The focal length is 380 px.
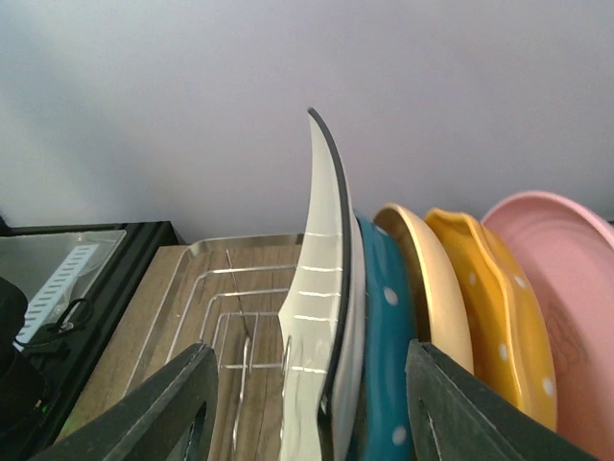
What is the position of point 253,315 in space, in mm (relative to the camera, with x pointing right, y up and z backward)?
(-58, -96, -423)

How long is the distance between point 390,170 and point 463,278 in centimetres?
34.2

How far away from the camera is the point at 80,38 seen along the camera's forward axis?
1.448 ft

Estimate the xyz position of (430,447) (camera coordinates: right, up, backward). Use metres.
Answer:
(0.028, -0.048, -0.082)

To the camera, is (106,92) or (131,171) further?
(131,171)

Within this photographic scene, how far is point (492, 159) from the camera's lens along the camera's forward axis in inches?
19.98

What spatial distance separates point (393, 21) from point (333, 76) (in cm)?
8.8

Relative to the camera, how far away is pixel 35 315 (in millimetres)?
453

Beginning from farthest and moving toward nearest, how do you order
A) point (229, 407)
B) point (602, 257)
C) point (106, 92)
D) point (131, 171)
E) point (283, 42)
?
point (131, 171) > point (106, 92) > point (283, 42) > point (229, 407) > point (602, 257)

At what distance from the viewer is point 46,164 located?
1.806 ft

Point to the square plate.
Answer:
(326, 307)

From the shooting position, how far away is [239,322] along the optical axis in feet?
1.367

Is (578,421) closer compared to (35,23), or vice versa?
(578,421)

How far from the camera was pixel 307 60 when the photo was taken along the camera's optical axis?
441 mm

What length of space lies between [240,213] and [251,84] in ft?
0.642

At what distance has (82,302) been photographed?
45.7 centimetres

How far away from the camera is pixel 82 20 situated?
42.9 cm

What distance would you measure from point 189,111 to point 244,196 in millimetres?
139
